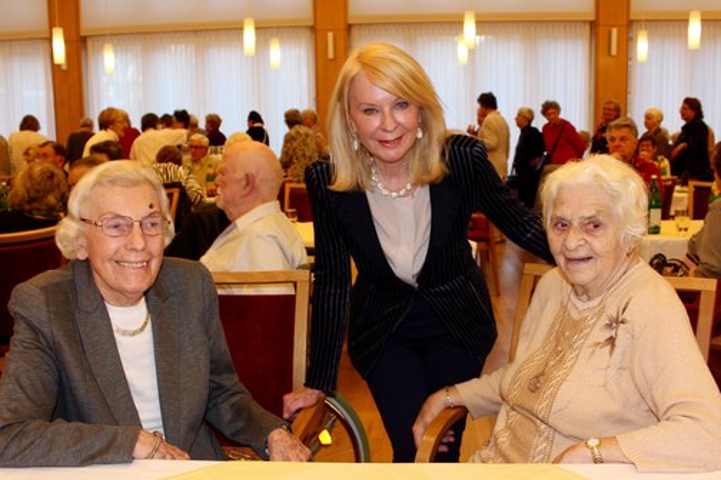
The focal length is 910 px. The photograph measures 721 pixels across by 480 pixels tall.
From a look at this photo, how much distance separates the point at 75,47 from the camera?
535 inches

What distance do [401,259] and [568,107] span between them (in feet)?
36.9

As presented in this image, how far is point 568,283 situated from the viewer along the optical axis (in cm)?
206

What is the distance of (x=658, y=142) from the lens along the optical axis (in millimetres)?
10175

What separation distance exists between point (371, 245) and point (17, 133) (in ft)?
32.9

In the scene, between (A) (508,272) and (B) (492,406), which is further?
(A) (508,272)

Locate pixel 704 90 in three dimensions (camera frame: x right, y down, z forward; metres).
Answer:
(4.84, -2.10, 12.94)

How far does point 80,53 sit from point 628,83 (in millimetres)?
7980

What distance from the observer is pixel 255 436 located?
2.04m

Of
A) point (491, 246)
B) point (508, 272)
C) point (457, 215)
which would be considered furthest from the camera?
point (508, 272)

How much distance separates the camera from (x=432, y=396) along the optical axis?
86.4 inches

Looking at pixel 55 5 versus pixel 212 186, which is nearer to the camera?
pixel 212 186

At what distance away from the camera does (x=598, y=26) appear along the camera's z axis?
41.6 feet

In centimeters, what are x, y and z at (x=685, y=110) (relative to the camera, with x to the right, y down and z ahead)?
(341, -136, 963)

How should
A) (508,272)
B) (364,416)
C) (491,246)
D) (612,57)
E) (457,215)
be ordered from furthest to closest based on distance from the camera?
(612,57)
(508,272)
(491,246)
(364,416)
(457,215)

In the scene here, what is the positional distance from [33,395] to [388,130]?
3.28ft

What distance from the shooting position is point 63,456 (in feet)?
5.13

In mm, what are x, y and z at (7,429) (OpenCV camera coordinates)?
(-624, 335, 1606)

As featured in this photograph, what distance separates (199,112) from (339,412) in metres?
11.8

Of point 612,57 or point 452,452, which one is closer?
point 452,452

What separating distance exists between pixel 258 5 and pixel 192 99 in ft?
5.65

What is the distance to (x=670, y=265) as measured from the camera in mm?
4092

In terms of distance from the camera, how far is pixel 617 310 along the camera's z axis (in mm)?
1839
